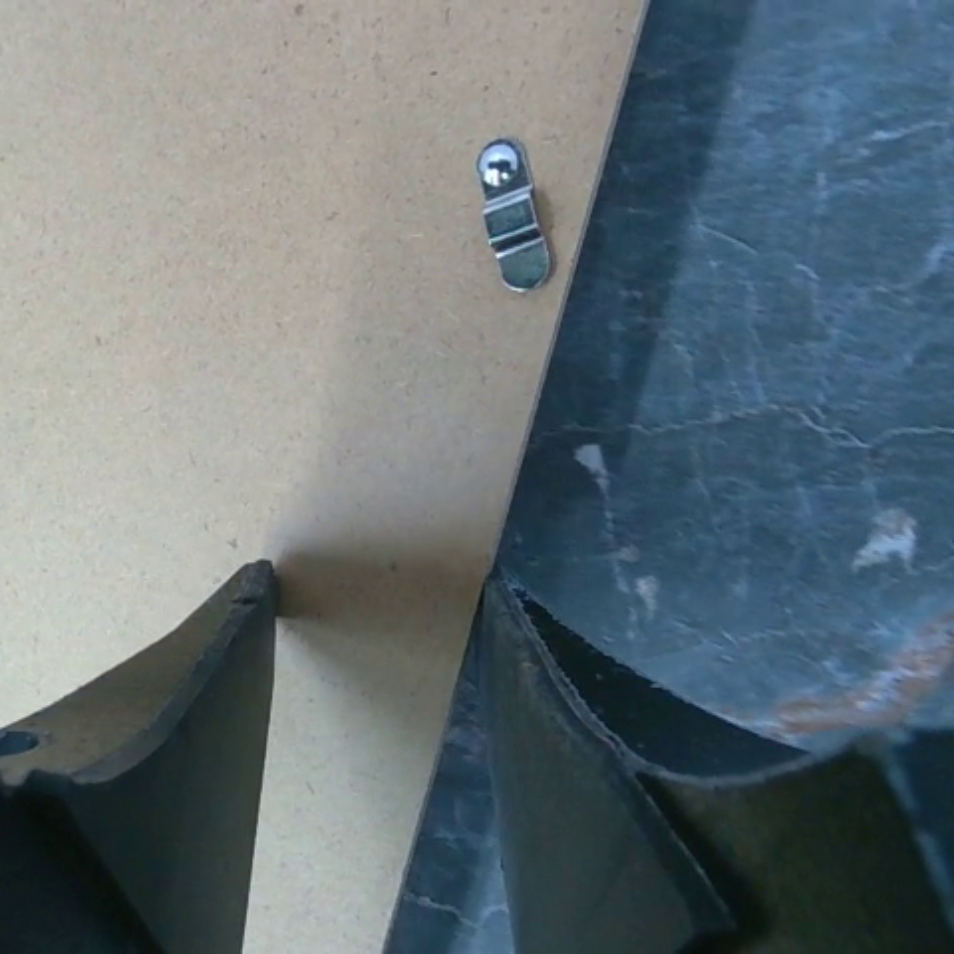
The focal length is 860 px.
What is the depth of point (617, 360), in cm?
14.8
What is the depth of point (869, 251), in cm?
13.0
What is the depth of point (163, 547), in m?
0.17
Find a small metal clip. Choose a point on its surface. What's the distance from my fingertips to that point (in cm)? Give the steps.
Where the fingertips would meet: pixel (376, 579), depth ~ 14.9 cm
Small metal clip: pixel (513, 217), depth ~ 14.6 cm
Ahead = object depth - fingertip depth = 14.6 - 14.9 = -0.3 cm
Right of the fingertips ~ 2.3 cm
Down from the fingertips ~ -6.2 cm
Distance = sqrt(ahead**2 + right**2 + down**2) = sqrt((-0.3)**2 + 2.3**2 + (-6.2)**2) = 6.6 cm
